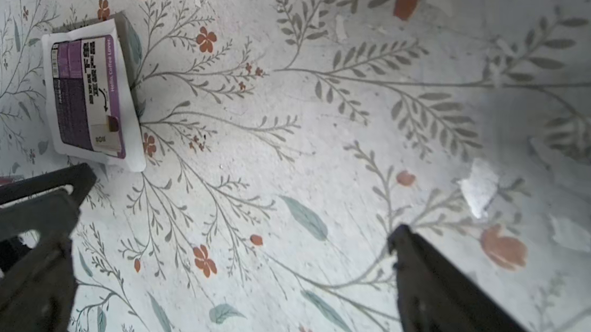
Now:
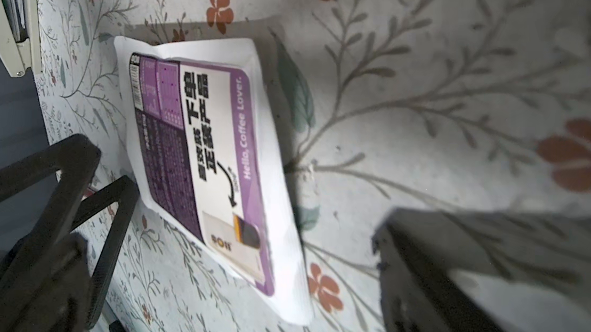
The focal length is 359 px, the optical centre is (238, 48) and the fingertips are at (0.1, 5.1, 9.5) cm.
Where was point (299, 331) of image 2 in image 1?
[140, 179]
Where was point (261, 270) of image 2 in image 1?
[119, 143]
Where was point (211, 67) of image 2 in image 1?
[97, 37]
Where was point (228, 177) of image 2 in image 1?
[103, 94]
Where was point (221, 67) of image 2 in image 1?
[101, 36]
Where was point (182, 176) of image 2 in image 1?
[80, 109]
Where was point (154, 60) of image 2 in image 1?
[67, 42]
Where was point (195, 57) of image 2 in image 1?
[89, 35]
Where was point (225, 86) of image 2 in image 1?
[103, 44]
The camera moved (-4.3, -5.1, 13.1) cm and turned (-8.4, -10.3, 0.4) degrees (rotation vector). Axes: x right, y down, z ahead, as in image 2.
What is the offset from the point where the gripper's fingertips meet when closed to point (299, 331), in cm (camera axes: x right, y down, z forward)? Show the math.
Same point in image 1: (140, 179)
Lens distortion: small
Corrected for the turn = (140, 179) rotated by (8.4, 10.3, -0.4) degrees = (210, 119)
Parallax in y = 119 − 331 = -212 px
Pixels from centre = 119 − 48 = 71 px
Depth = (focal length × move down − pixels from centre × move ahead) ÷ parallax = (359 × (-5.1) − 71 × 13.1) ÷ (-212) = (-1830.9 − 930.1) ÷ (-212) = -2761 ÷ (-212) = 13.0 cm
Right of the camera ≈ 2.2 cm
Down from the camera ≈ 9.6 cm
From the fingertips = (right, down, depth) − fingertips = (2.2, 9.6, 13.0) − (0.1, 5.1, 9.5) = (2.1, 4.5, 3.5) cm
Is that point where the fingertips would close? no
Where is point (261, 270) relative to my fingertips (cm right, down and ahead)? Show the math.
Same point in image 1: (119, 143)
Lens distortion: small
Corrected for the turn = (119, 143) rotated by (8.4, 10.3, -0.4) degrees = (190, 86)
Parallax in y = 86 − 270 = -184 px
Pixels from centre = 86 − 48 = 38 px
Depth = (focal length × move down − pixels from centre × move ahead) ÷ parallax = (359 × (-5.1) − 38 × 13.1) ÷ (-184) = (-1830.9 − 497.8) ÷ (-184) = -2328.7 ÷ (-184) = 12.7 cm
Right of the camera ≈ 0.8 cm
Down from the camera ≈ 7.3 cm
From the fingertips = (right, down, depth) − fingertips = (0.8, 7.3, 12.7) − (0.1, 5.1, 9.5) = (0.7, 2.2, 3.2) cm
Is that point where the fingertips would close? no
